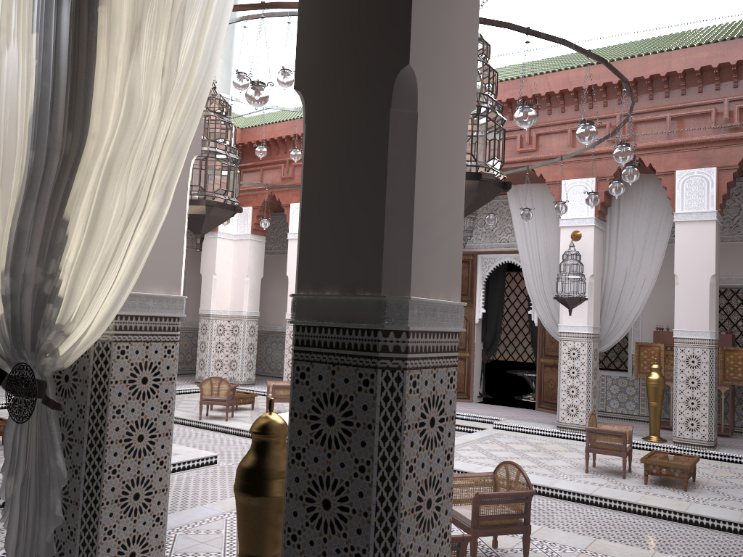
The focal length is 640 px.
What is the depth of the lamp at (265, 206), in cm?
509.9
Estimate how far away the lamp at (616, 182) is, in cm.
328.0
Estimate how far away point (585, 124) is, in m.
2.344
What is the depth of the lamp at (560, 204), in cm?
388.9
